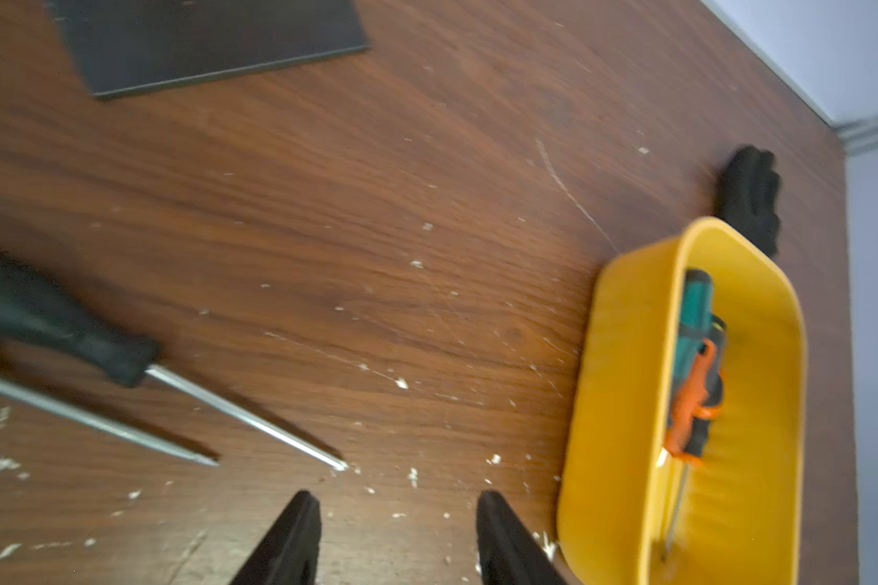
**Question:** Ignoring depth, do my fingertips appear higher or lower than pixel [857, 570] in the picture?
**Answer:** higher

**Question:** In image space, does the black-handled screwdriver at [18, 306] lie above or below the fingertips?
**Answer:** above

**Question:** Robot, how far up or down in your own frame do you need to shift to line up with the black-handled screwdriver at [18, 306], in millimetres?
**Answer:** up: 30 mm

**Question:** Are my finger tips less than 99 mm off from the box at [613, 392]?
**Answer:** no

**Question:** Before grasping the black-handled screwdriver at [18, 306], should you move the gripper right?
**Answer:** no

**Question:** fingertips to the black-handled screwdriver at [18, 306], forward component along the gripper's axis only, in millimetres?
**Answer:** 47 mm

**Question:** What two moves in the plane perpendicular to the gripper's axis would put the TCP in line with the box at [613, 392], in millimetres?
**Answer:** right: 133 mm / down: 57 mm

